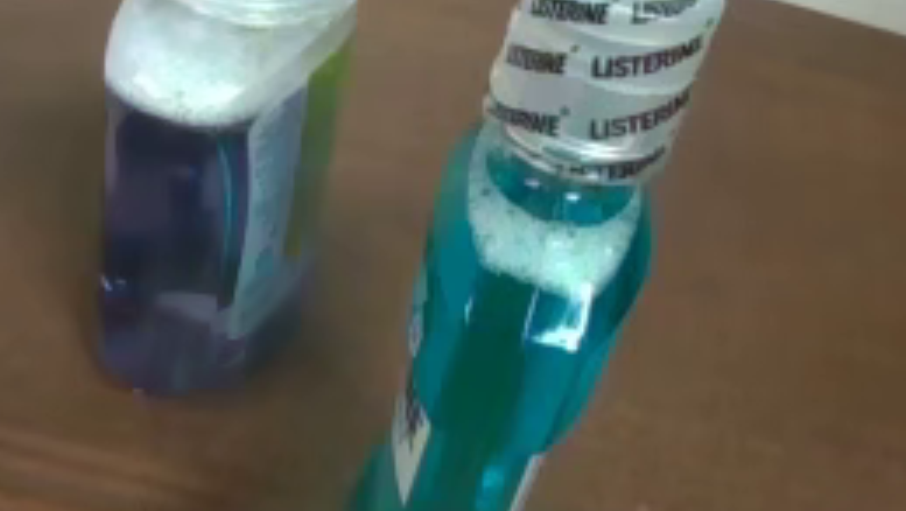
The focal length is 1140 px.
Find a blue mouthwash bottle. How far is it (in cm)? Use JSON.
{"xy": [536, 243], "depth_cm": 18.5}
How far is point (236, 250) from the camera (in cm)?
28.1
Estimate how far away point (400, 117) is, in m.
0.443
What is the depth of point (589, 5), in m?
0.170
